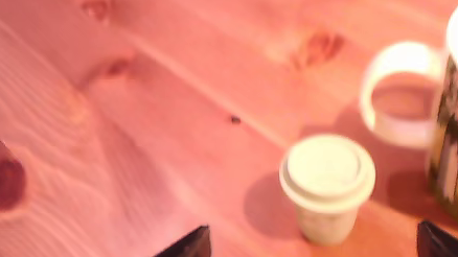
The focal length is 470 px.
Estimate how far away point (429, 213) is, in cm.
21.3
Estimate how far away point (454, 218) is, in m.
0.209
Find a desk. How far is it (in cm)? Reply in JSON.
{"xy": [164, 37], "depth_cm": 30.5}
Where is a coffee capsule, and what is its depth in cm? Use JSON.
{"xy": [326, 186], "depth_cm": 17.5}
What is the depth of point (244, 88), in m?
0.272
